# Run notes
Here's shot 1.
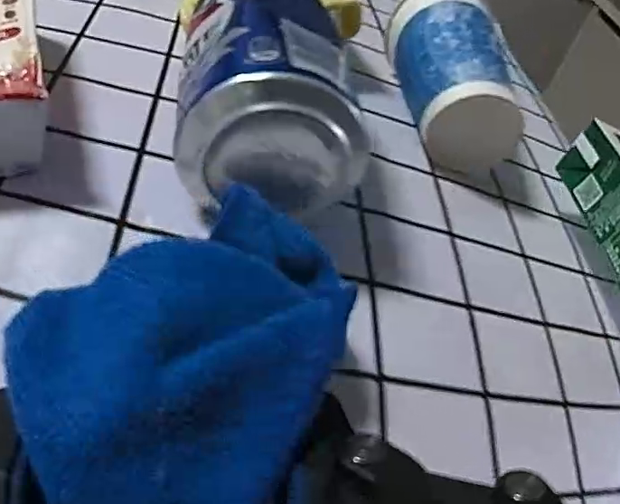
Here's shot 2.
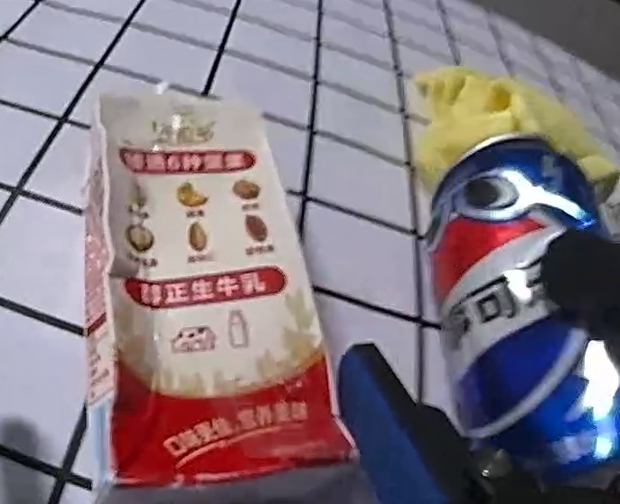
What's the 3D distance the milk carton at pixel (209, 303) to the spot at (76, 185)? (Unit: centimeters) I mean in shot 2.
7.4 centimetres
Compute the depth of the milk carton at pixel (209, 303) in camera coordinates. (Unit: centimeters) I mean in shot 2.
12.0 centimetres
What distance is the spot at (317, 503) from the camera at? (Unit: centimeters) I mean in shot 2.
13.2 centimetres
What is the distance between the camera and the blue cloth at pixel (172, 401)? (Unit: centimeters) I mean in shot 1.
7.6 centimetres
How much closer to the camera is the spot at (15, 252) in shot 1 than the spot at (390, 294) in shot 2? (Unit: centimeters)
3.2 centimetres
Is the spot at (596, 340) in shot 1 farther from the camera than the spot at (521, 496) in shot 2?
yes
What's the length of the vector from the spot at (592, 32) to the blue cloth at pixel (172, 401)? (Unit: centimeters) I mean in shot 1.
192.7 centimetres
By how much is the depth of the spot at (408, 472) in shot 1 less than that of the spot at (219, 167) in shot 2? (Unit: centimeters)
6.0 centimetres
